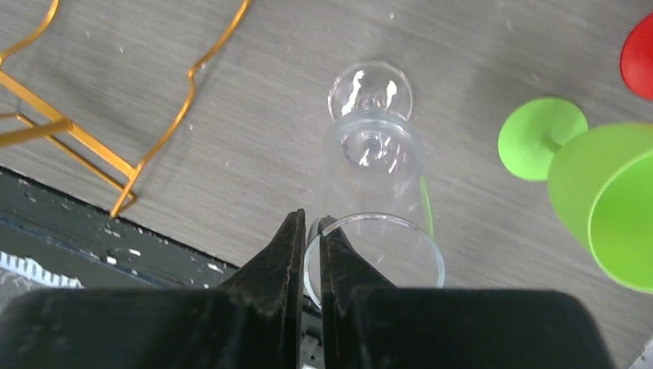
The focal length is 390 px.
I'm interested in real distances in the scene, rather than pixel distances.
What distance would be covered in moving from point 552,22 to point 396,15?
0.124 meters

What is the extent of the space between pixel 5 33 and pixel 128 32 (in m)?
0.127

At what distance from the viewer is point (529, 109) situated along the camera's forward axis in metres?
0.336

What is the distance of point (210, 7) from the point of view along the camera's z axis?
13.28 inches

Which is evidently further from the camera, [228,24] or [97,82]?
[97,82]

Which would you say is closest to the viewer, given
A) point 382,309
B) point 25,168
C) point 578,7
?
point 382,309

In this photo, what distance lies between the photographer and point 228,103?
0.365 metres

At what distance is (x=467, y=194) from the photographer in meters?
0.370

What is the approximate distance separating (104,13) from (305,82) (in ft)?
0.642

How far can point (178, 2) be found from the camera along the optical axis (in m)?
0.339

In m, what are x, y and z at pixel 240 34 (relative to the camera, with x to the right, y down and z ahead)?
(-0.076, -0.133, 0.343)

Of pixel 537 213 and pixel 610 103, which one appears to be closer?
pixel 610 103

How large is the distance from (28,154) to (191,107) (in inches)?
7.75

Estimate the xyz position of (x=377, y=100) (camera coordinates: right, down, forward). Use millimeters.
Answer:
(46, -75, 348)

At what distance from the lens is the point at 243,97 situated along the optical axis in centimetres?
36.2

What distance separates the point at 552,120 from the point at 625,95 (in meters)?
0.060

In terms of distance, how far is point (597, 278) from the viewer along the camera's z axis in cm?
38.5

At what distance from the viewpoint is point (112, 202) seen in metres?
0.417

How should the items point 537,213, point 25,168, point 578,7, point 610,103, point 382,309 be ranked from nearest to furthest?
point 382,309 < point 578,7 < point 610,103 < point 537,213 < point 25,168

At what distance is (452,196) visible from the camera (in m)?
0.372

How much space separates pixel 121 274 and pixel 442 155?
14.77 inches

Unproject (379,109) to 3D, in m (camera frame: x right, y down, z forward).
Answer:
(0.047, -0.067, 0.347)
